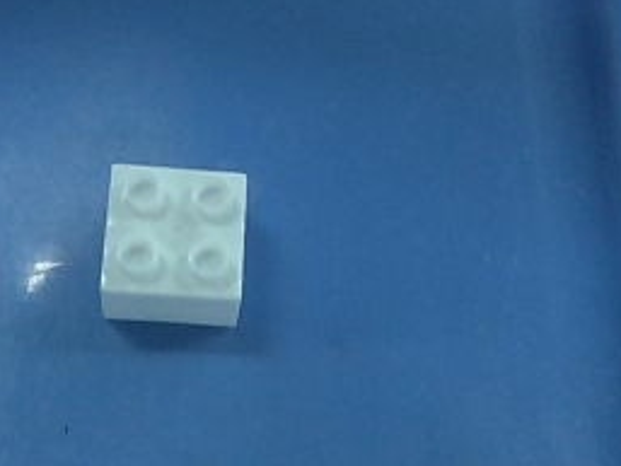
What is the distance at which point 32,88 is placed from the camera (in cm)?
28.9

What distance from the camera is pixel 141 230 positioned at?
0.25m

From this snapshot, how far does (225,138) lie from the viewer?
0.950 feet

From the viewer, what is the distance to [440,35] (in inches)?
12.22

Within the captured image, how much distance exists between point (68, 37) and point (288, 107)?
0.200ft

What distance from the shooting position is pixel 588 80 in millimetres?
310

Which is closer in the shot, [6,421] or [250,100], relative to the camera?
[6,421]

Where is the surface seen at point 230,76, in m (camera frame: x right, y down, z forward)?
(-0.021, -0.042, 0.297)

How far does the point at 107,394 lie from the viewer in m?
0.26

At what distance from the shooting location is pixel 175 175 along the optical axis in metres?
0.26

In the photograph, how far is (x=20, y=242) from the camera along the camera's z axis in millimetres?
271

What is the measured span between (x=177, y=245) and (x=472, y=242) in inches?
3.09

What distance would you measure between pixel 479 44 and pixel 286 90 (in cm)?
5.6

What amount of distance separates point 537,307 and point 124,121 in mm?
115

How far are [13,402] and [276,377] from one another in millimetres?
61

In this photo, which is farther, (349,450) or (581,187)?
(581,187)

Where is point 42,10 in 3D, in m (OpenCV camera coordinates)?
(-0.071, -0.059, 0.298)

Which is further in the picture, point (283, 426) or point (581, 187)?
point (581, 187)

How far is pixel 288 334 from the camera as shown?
10.61 inches

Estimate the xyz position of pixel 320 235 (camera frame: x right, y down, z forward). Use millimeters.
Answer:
(2, 1, 281)

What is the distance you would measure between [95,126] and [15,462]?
0.289ft
